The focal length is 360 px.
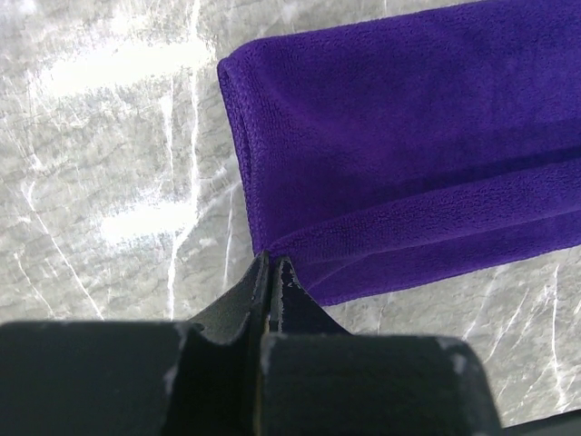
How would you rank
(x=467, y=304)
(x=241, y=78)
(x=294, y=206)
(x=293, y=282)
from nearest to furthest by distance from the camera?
(x=293, y=282), (x=241, y=78), (x=294, y=206), (x=467, y=304)

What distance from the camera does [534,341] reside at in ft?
0.853

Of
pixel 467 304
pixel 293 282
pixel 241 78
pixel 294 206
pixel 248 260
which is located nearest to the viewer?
pixel 293 282

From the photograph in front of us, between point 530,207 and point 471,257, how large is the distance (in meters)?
0.042

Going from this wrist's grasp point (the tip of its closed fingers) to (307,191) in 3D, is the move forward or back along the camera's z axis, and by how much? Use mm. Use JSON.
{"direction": "forward", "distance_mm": 30}

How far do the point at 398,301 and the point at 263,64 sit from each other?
163 mm

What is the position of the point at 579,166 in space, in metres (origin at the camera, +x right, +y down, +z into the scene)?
(0.160, -0.030, 0.194)

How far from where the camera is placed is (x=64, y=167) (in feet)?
0.566

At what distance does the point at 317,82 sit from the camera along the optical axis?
167 millimetres

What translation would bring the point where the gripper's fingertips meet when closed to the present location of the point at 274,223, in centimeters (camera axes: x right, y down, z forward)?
(-0.1, -1.6, 2.9)

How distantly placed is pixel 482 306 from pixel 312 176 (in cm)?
15.8

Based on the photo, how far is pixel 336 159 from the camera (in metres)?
0.179

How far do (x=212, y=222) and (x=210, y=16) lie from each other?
9.9 cm

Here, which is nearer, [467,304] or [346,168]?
[346,168]

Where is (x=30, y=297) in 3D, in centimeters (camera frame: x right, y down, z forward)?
(-14.3, 4.3, 19.4)

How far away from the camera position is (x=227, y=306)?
0.090 metres

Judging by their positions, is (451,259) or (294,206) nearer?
(294,206)

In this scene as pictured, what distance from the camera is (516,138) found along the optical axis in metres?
0.189

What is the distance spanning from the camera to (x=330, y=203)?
7.20 inches

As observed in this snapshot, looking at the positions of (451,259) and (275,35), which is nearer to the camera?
(275,35)

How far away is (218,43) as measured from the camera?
0.163 m

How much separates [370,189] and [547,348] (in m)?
0.206

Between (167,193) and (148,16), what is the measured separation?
8.1 centimetres

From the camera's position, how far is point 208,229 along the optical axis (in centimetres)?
19.4

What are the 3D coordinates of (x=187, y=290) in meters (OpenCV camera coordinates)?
(-0.059, 0.040, 0.205)

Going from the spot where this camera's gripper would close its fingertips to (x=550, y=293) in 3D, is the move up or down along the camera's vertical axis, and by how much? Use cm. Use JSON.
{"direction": "down", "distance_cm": 3.4}

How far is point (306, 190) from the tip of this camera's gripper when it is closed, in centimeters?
4.7
